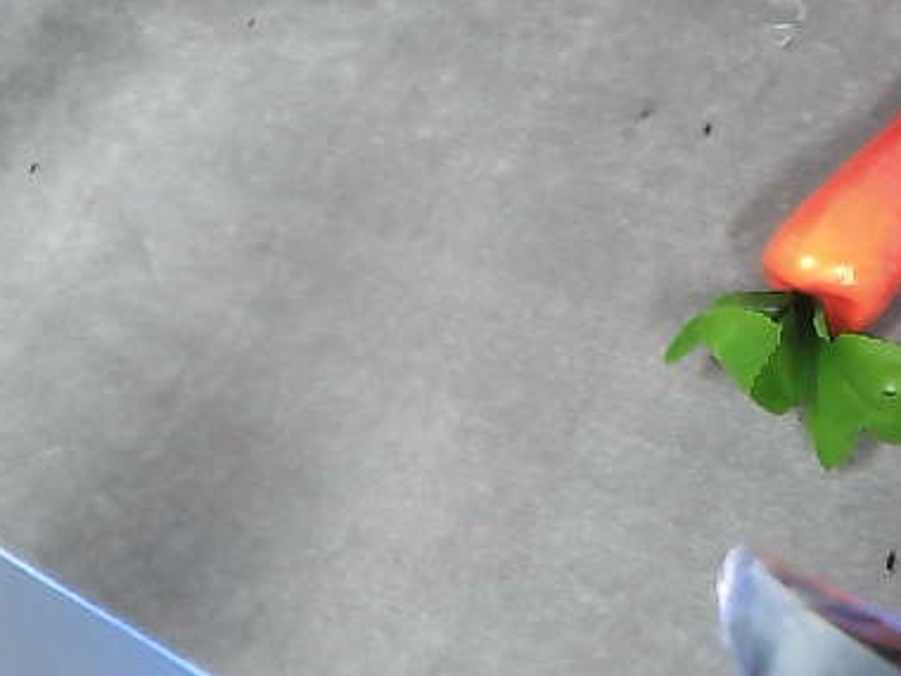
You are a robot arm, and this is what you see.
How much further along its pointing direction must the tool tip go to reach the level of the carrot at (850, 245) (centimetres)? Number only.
19.9
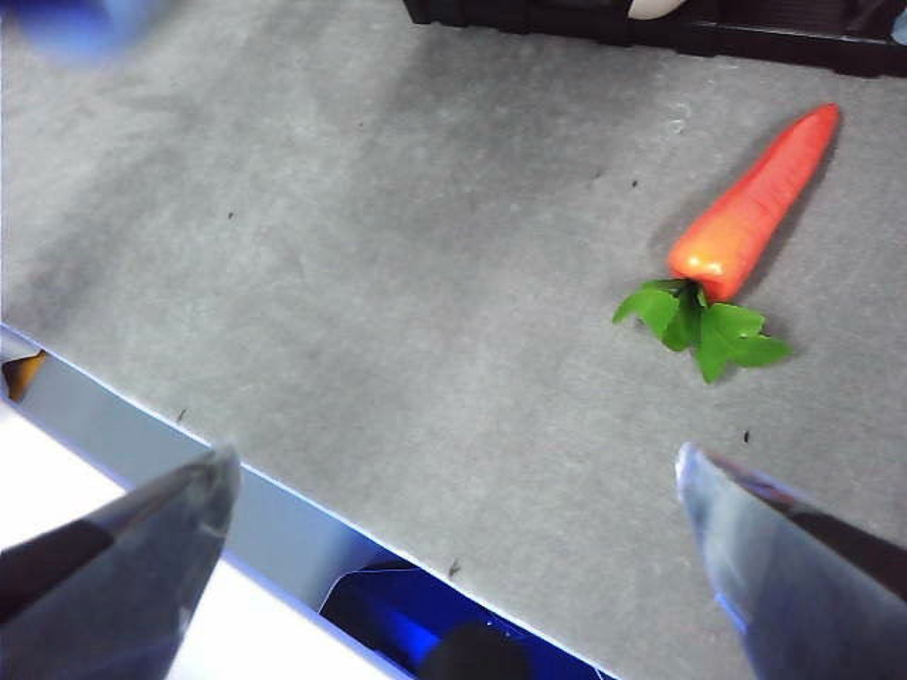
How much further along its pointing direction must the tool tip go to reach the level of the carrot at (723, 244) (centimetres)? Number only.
20.6
